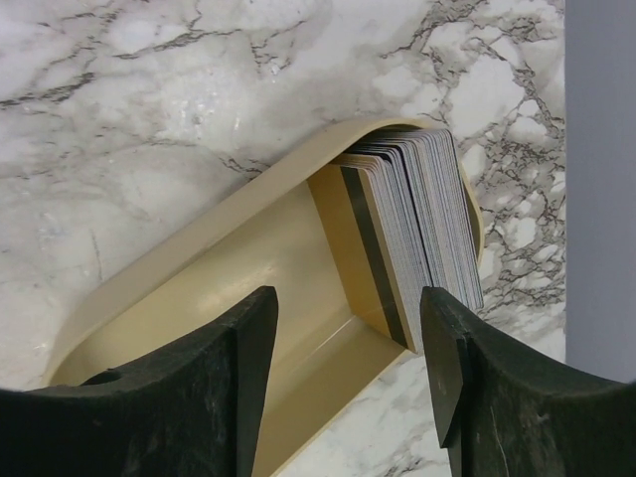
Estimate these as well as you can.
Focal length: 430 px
Operator: Work out how far left or right the tan shallow box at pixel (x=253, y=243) is from the claw. Measure in millimetres.
Robot: left by 45 mm
Operator: how far in front of the tool tip is the tan shallow box, along the approach
Measure in millimetres.
Robot: approximately 44 mm
